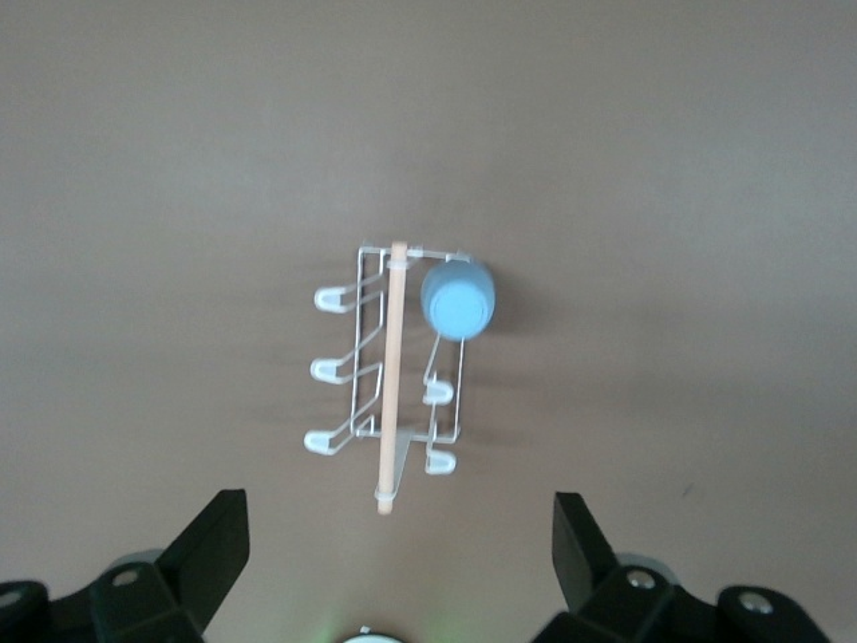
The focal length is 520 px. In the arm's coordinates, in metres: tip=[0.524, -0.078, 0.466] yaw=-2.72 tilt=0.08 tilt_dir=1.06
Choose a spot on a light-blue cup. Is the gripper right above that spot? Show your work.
Light-blue cup: at (457, 295)
Where the gripper would land: (449, 325)
Offset right in the picture ≈ 0.013 m
Offset up in the picture ≈ 0.049 m
Picture right, in the arm's axes = (cos(yaw), sin(yaw)) = (cos(-2.72), sin(-2.72)) = (-0.912, -0.409)
Picture up, in the arm's axes = (-sin(yaw), cos(yaw)) = (0.409, -0.912)
Move = offset right × picture right + offset up × picture up = 0.013 × (-0.912, -0.409) + 0.049 × (0.409, -0.912) = (0.008, -0.050) m
Goal = tip + move = (0.524, -0.078) + (0.008, -0.050) = (0.532, -0.128) m
Length of the move = √(0.008² + (-0.050)²) = 0.051 m
Lined up (within 0.02 m)? 0.051 ≥ 0.02, so no
